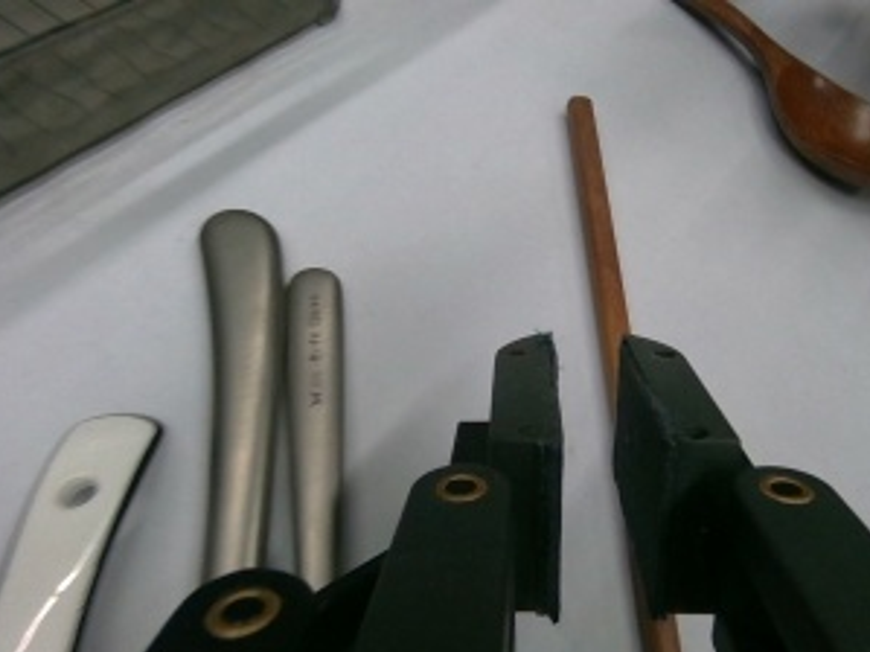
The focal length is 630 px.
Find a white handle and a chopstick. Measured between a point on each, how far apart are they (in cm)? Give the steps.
White handle: at (50, 557), depth: about 10.4 cm
Chopstick: at (606, 292), depth: about 16.2 cm
Offset across the image: about 11.1 cm
Depth offset = 16.2 - 10.4 = 5.8 cm
Straight-line distance = sqrt(offset across the image^2 + depth offset^2) = sqrt(11.1^2 + 5.8^2) = 12.5 cm
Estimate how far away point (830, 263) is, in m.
0.19
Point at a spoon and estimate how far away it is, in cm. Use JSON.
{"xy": [827, 123], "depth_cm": 20.9}
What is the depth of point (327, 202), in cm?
16.8
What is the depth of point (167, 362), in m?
0.14
